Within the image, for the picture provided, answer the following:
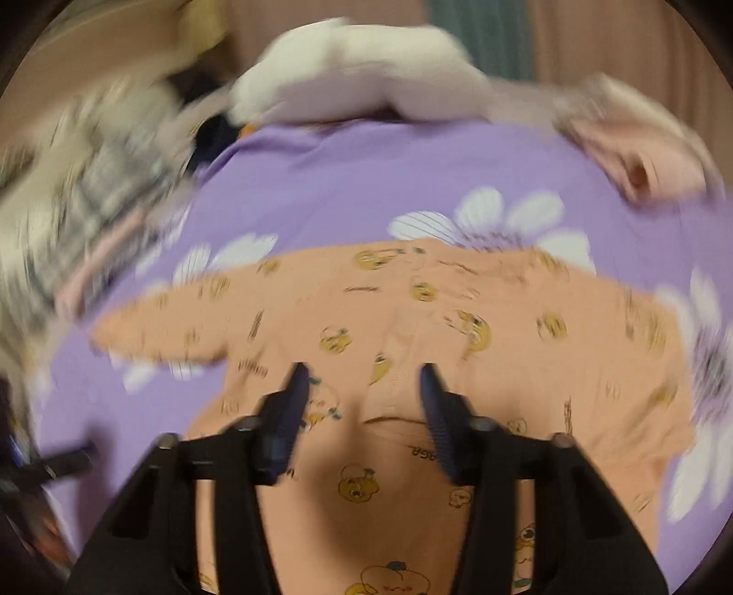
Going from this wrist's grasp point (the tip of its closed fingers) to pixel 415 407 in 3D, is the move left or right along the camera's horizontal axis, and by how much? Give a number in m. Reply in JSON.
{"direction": "right", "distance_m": 0.029}

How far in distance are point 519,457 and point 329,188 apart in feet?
1.279

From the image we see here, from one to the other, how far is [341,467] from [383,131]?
0.412 m

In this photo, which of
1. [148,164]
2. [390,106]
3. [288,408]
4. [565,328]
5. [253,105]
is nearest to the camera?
[288,408]

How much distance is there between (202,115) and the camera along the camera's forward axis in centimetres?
64.9

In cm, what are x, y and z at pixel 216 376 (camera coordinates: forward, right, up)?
(21.1, -13.0, -6.7)

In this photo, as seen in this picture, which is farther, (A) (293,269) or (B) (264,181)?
(B) (264,181)

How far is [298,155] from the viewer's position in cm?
42.6

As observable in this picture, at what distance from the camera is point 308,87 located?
32.1 cm

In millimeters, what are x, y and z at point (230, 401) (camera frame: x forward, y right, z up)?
(185, -104, -78)

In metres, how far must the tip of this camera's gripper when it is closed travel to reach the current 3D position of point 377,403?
0.048

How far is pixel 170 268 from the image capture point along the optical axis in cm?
35.4

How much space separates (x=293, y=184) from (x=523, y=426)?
0.428 meters

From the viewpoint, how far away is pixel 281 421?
8.3cm

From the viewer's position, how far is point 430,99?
0.970ft

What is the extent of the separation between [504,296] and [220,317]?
262 mm

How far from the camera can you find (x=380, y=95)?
33.0 centimetres

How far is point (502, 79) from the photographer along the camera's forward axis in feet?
2.263

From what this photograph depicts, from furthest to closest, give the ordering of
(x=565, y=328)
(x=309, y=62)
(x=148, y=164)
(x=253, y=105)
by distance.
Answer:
(x=148, y=164)
(x=253, y=105)
(x=309, y=62)
(x=565, y=328)

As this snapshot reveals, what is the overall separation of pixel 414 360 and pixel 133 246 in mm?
569

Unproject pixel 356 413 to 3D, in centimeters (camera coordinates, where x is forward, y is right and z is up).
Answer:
(16.7, -0.7, -7.2)

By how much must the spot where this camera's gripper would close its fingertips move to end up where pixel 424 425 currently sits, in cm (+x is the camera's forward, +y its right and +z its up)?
(2.6, 3.4, -4.0)

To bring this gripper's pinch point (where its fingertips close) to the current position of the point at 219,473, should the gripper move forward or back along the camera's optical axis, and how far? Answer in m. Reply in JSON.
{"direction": "back", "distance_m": 0.073}

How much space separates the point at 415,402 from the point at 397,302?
3.46 inches

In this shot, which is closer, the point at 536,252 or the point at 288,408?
the point at 288,408

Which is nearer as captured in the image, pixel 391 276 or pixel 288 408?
pixel 288 408

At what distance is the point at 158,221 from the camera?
0.515m
